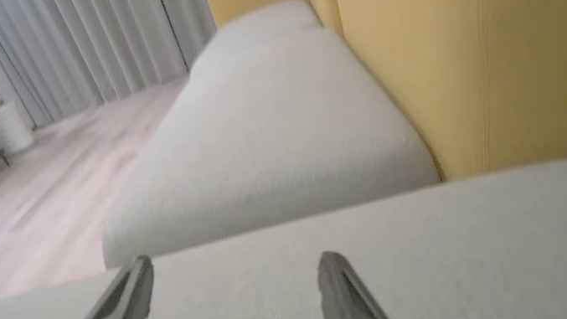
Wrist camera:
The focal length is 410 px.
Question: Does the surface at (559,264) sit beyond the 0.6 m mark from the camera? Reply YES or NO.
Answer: NO

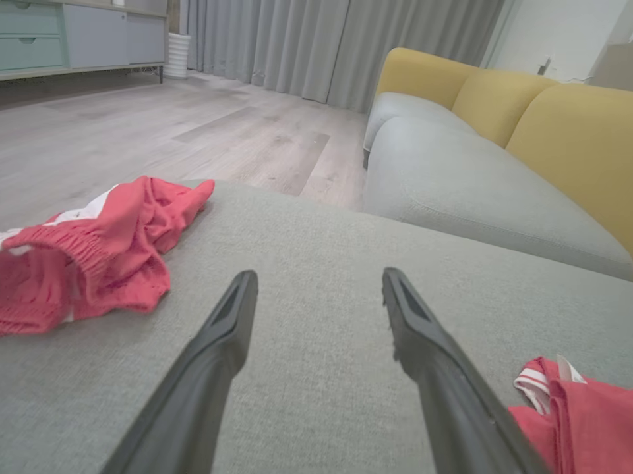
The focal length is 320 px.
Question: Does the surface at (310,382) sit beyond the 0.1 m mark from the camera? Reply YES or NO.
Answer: YES

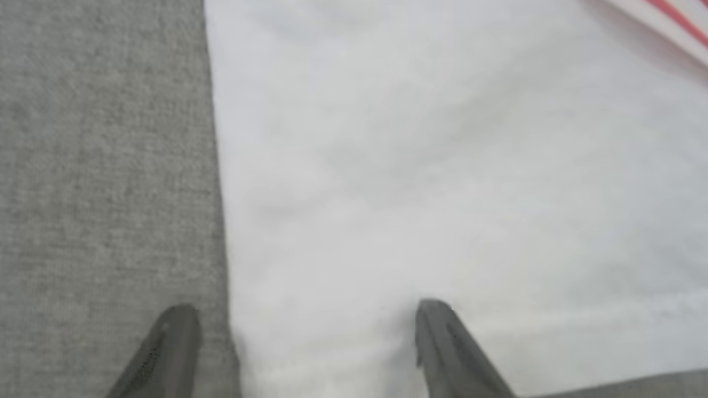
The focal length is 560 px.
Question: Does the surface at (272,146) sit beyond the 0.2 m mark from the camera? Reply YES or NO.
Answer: NO

